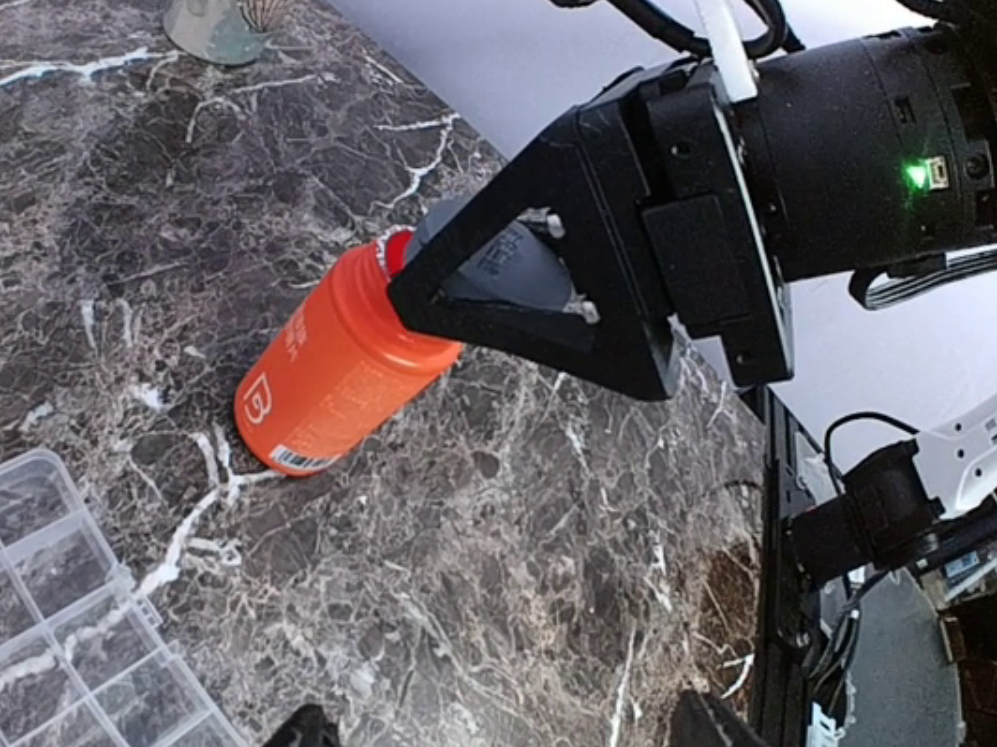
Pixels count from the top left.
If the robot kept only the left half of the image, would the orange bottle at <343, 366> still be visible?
yes
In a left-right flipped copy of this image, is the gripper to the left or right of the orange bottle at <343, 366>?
left
